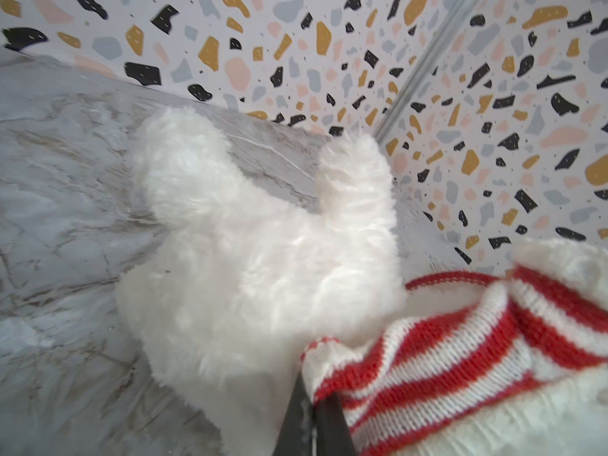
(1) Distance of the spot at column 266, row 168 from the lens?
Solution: 48.1 cm.
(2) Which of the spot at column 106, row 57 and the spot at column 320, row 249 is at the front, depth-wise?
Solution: The spot at column 320, row 249.
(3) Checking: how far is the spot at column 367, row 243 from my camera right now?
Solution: 12.5 cm.
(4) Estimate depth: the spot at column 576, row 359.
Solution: 7.9 cm.
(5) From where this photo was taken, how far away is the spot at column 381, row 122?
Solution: 85.0 cm.
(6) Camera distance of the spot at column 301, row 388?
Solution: 8.0 cm.
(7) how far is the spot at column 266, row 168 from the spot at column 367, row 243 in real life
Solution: 38.5 cm.
